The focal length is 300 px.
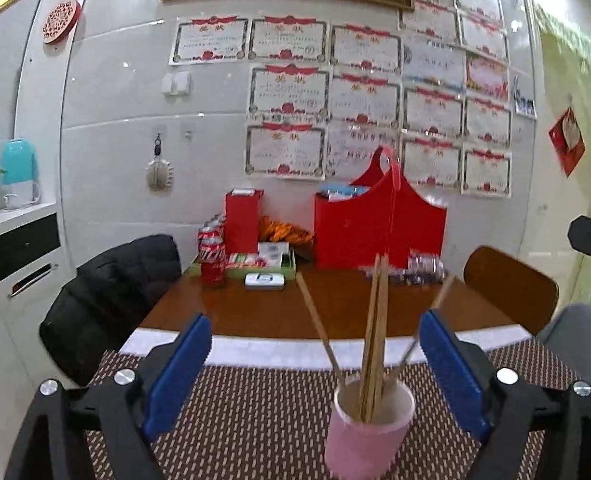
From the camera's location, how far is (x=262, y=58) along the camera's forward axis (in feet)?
2.89

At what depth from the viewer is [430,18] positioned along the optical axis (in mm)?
834

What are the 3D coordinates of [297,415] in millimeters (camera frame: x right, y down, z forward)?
(0, 235, 349)

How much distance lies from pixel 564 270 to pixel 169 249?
216.2 cm

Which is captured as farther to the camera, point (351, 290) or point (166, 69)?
point (166, 69)

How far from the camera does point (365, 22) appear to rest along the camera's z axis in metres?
0.85

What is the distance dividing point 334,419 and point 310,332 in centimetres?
30.8

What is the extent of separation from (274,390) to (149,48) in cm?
115.6

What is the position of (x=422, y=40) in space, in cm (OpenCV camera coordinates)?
(47.2, -76.0, 86.6)

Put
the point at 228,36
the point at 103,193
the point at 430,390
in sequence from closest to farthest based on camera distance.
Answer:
the point at 430,390 < the point at 228,36 < the point at 103,193

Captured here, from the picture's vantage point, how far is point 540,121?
95.1cm

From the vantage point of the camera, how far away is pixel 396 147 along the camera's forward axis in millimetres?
984

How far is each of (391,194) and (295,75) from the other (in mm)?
522

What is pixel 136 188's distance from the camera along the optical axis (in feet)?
3.24

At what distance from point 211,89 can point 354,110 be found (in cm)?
50.2

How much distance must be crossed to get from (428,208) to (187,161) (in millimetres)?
814

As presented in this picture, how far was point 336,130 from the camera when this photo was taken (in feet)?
3.16

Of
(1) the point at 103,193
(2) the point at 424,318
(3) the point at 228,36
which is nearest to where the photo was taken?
(2) the point at 424,318

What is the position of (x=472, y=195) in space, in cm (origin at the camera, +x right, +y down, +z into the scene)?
(71.5, -17.9, 104.2)

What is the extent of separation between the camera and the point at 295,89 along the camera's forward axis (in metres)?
0.92

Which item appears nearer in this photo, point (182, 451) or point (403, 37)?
point (182, 451)

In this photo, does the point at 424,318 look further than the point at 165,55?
No

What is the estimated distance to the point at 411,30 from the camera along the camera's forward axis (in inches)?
33.63
